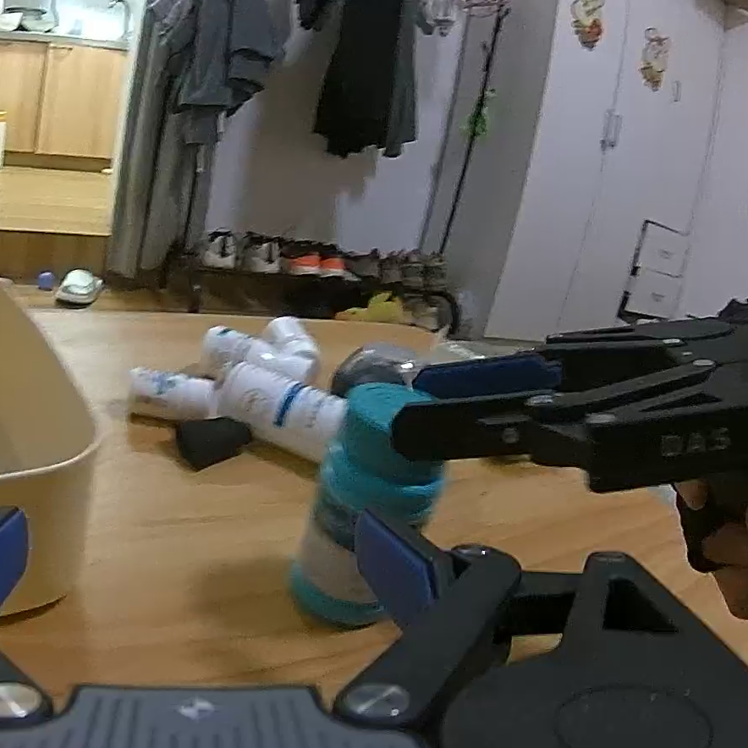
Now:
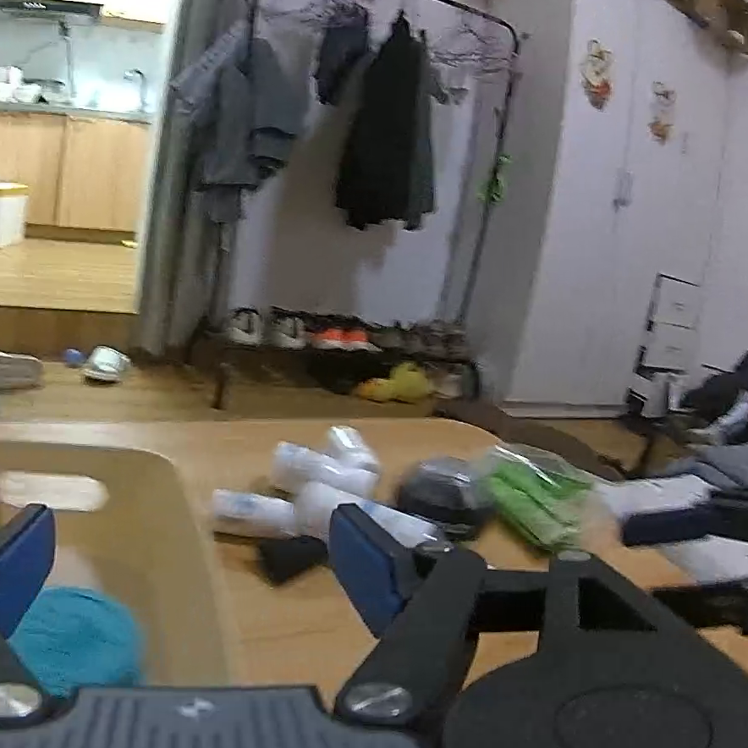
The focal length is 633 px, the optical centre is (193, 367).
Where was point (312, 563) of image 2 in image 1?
[235, 452]
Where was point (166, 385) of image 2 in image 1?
[139, 308]
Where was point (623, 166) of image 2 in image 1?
[612, 108]
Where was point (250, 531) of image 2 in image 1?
[168, 413]
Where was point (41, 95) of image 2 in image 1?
[22, 23]
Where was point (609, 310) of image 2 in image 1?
[593, 251]
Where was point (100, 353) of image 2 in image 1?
[73, 276]
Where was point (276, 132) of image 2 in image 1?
[253, 54]
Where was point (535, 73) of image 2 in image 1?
[524, 9]
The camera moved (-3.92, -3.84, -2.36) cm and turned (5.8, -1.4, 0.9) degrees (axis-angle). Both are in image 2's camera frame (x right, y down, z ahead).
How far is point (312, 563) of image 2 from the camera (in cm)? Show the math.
Match in image 1: (235, 452)
Lens distortion: too large to triangulate
Estimated depth ≈ 36.2 cm
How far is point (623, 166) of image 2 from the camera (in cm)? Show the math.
Match in image 1: (612, 108)
Lens distortion: too large to triangulate
Estimated depth ≈ 188.8 cm
